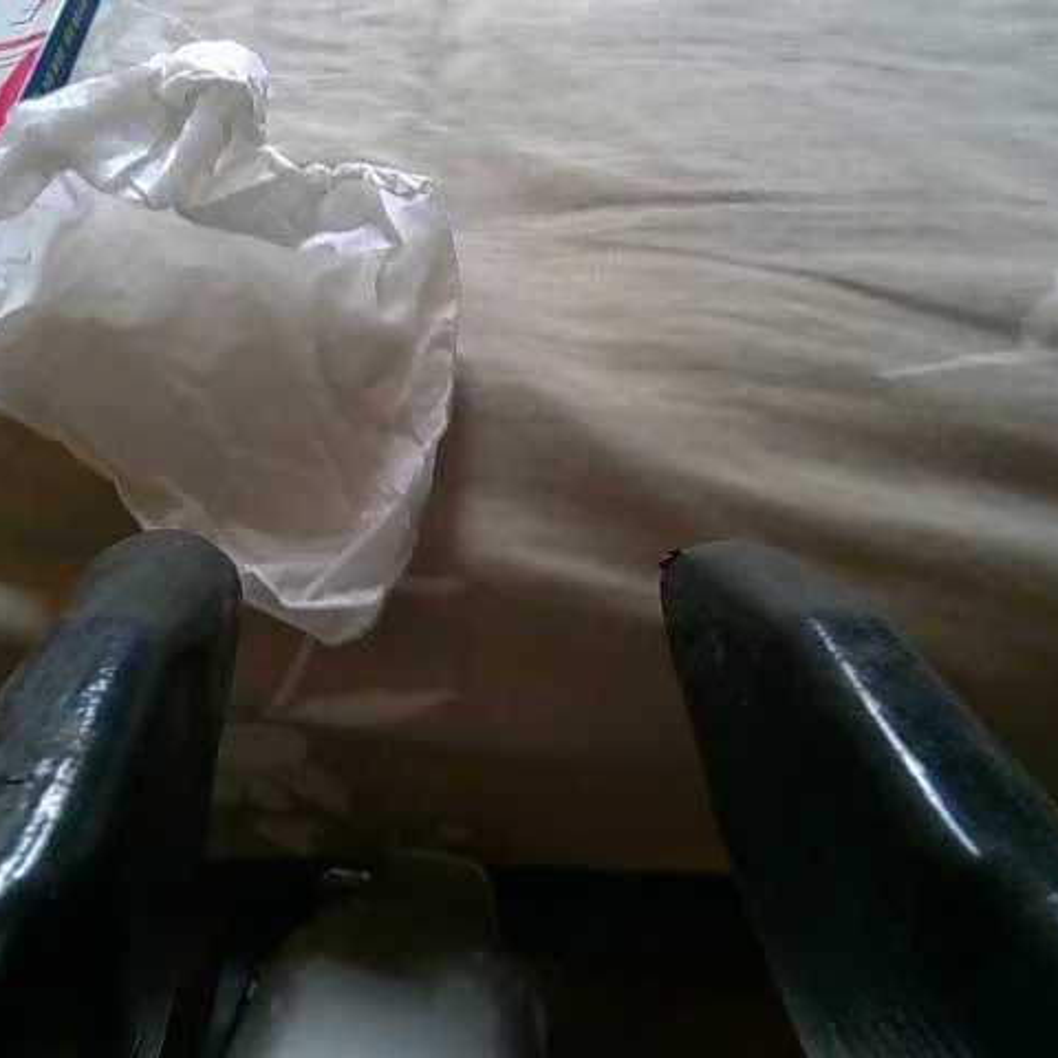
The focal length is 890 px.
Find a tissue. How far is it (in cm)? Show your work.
Location: (217, 331)
Opposite edges: (108, 479), (312, 164)
Size in the image = √((312 − 108)² + (479 − 164)²) = 375 px
Real size ≈ 8.1 cm
Distance = focal length × real size / size in the image = 890 × 8.1 / 375 = 19.2 cm
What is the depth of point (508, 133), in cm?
23.8
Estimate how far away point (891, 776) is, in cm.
6.1
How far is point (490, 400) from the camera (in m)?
0.196
